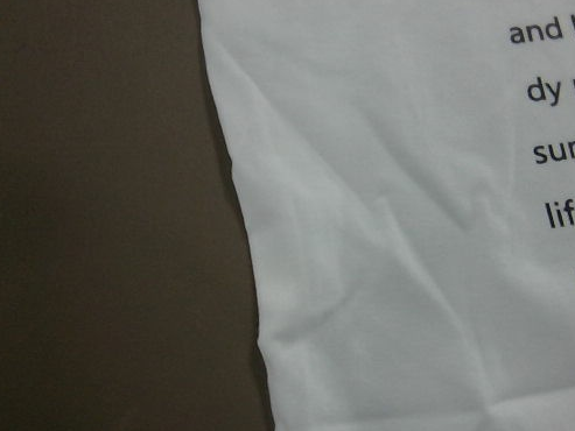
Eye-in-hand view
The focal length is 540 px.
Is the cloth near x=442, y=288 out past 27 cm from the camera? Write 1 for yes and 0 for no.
0
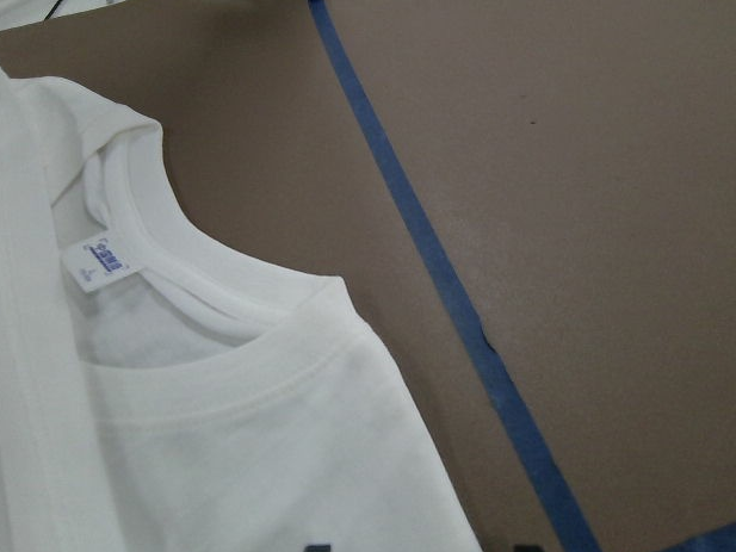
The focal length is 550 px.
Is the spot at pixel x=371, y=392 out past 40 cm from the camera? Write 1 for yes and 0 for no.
0
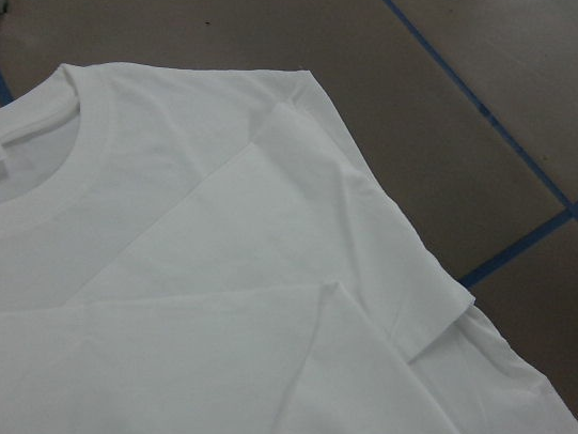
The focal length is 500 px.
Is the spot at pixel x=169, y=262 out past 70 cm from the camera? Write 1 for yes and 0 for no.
0
